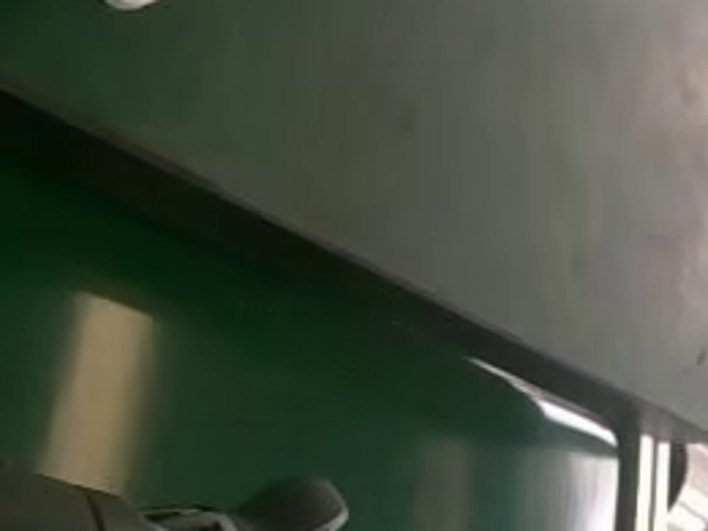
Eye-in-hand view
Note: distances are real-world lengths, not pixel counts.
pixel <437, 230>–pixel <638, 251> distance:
15.4 centimeters.
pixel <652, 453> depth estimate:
63.1 centimeters.
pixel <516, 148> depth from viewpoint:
46.8 centimeters.
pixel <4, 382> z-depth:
35.8 centimeters.
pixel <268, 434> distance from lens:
43.4 centimeters.
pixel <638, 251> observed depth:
53.9 centimeters.
